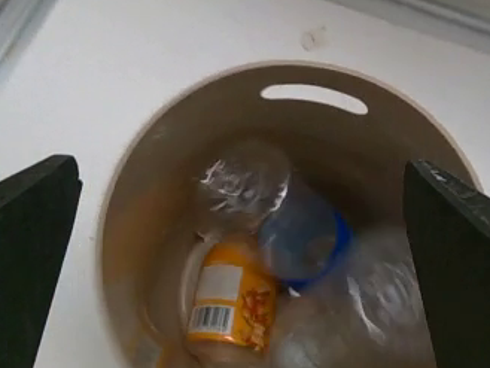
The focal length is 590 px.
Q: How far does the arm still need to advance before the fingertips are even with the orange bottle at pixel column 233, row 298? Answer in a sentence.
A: The forward distance from the fingertips along the gripper's pointing direction to the orange bottle at pixel column 233, row 298 is 6.1 cm.
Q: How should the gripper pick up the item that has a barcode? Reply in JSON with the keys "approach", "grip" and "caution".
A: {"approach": "come down from above through the open top of the bin", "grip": "close the jaws across the sides of its body", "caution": "avoid catching the clear plastic items next to it"}
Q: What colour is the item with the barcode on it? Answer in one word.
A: Orange
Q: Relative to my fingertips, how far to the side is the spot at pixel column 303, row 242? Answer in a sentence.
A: The off-center distance of the spot at pixel column 303, row 242 from the gripper centerline is 3.4 cm to the right.
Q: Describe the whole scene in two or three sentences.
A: The camera looks down into a round container with a handle slot cut near its rim, standing on a pale surface. Inside are several clear, shiny plastic-looking items and a labelled container, some of them blurred. The dark jaws of a gripper show at the left and right edges of the picture.
